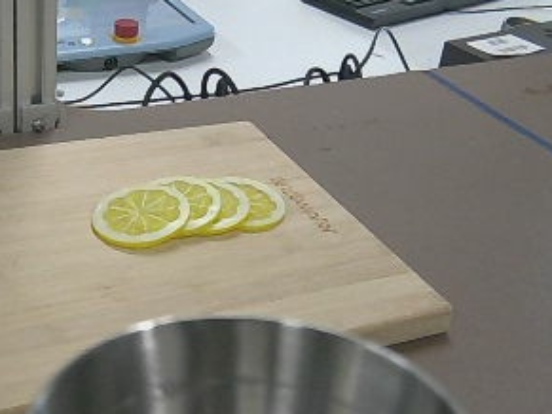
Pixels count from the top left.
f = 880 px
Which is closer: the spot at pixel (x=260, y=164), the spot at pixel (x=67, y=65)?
The spot at pixel (x=260, y=164).

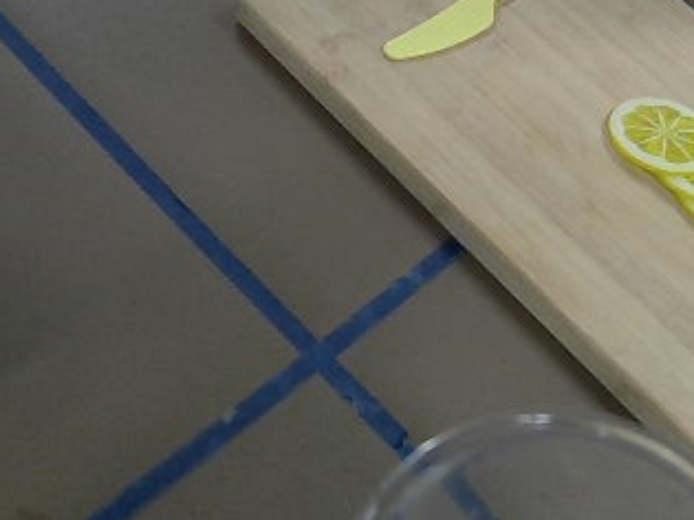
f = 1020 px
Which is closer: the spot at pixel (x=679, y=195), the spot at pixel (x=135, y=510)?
The spot at pixel (x=135, y=510).

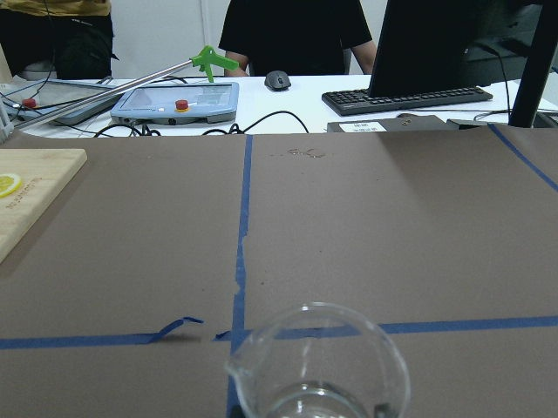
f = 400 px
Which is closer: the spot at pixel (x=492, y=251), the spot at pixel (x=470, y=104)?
The spot at pixel (x=492, y=251).

